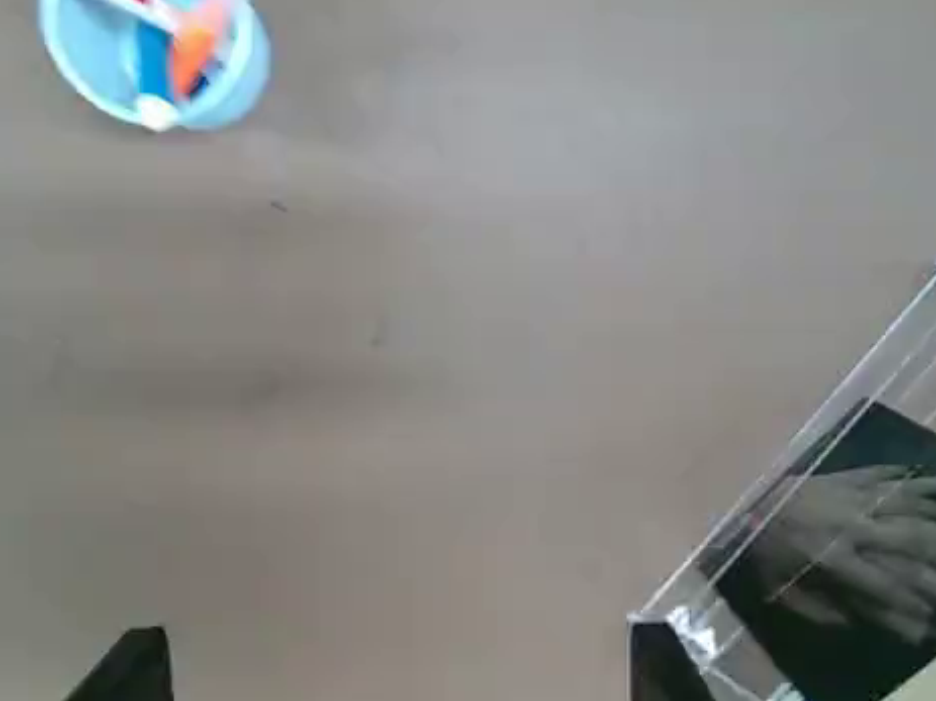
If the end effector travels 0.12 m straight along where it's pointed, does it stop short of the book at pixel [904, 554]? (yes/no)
Yes.
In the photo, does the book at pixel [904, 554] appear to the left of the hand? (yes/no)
No.
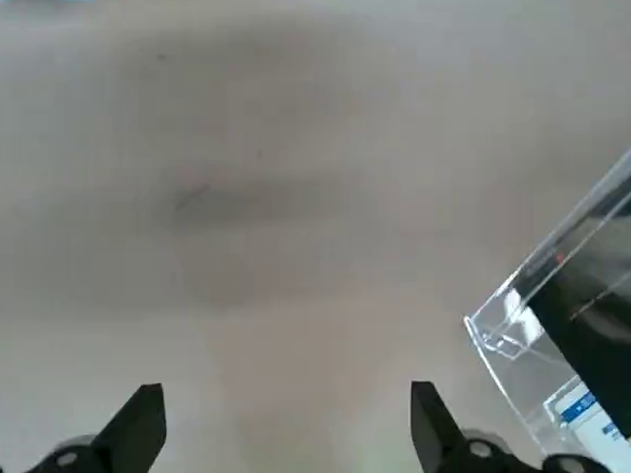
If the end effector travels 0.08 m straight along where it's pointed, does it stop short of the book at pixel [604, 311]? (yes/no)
Yes.
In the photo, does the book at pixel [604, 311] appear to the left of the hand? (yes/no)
No.
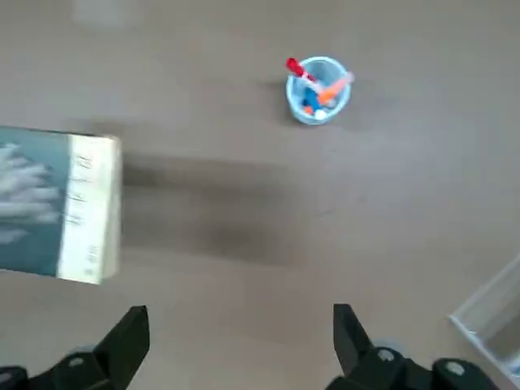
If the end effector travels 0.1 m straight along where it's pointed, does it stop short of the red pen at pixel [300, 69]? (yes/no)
Yes.
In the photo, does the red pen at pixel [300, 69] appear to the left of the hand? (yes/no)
No.
